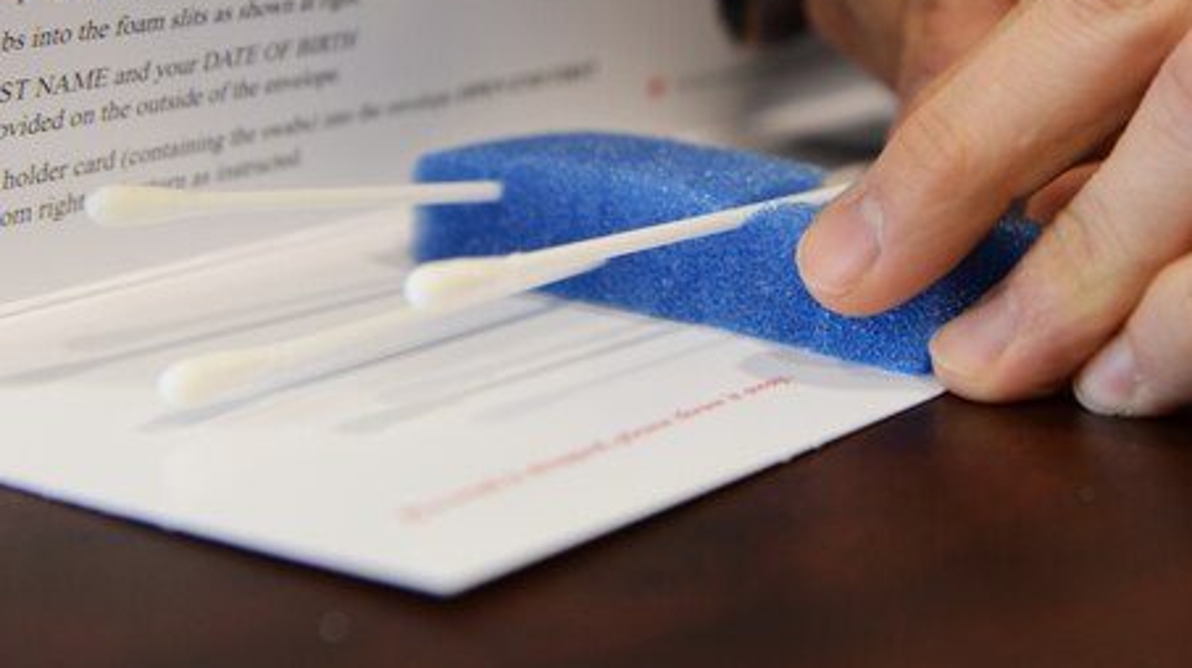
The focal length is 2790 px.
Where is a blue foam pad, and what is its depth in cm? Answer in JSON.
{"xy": [693, 269], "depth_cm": 33.1}
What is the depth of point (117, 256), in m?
0.34
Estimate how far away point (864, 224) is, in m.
0.31
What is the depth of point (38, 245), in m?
0.33
